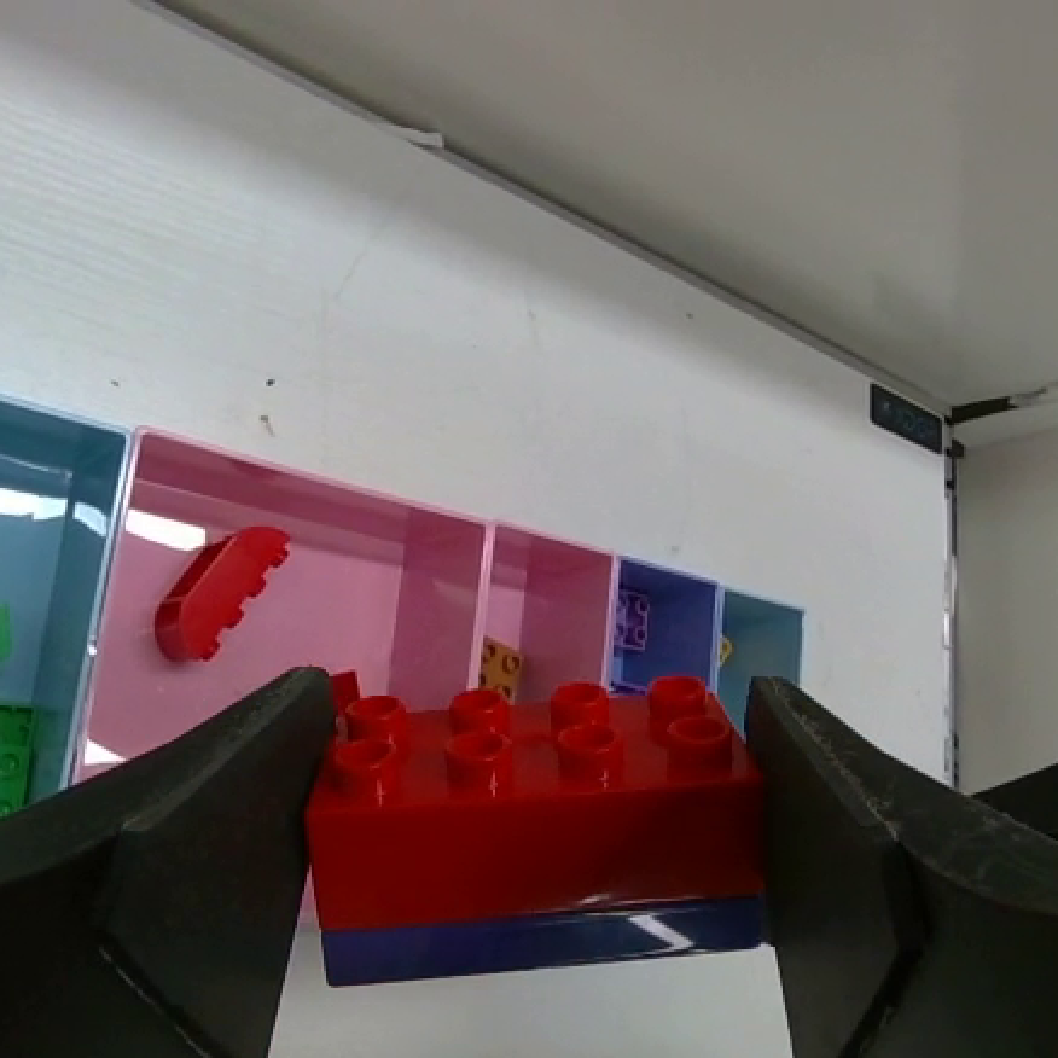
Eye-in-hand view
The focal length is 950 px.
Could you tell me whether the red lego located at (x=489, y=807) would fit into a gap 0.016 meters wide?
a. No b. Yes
a.
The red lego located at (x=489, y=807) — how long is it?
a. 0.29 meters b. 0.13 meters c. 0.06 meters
c.
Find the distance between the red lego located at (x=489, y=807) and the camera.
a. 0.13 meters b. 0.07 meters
a.
